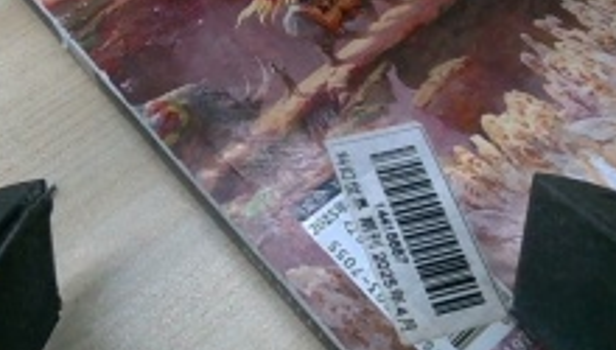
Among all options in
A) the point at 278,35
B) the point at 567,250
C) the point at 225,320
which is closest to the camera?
the point at 567,250

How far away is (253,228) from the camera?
0.107 metres

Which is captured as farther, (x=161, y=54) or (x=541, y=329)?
(x=161, y=54)

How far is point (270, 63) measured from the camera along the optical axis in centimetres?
12.6

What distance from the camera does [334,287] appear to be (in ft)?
0.338

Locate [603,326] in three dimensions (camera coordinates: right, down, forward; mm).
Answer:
(35, 18, 76)

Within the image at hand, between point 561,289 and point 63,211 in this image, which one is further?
point 63,211

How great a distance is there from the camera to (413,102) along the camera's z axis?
0.124 metres

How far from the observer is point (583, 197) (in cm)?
8.3

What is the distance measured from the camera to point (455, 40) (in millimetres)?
133

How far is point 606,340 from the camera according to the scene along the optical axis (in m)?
0.076

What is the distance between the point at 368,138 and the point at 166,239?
0.043 meters

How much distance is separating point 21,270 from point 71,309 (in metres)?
0.030

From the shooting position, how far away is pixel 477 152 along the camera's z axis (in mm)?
119

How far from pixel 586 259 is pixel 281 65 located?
0.070 meters

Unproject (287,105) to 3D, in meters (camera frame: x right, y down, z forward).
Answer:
(-0.004, -0.014, 0.121)

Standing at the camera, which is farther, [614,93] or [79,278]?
[614,93]

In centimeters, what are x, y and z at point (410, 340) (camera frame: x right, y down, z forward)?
(1.6, 2.6, 10.0)

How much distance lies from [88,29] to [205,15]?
2.6 centimetres

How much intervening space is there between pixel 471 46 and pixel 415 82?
17mm

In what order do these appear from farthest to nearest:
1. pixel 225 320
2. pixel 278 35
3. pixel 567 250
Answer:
pixel 278 35
pixel 225 320
pixel 567 250

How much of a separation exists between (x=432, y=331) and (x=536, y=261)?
2.2 centimetres

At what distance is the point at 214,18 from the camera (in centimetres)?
13.0
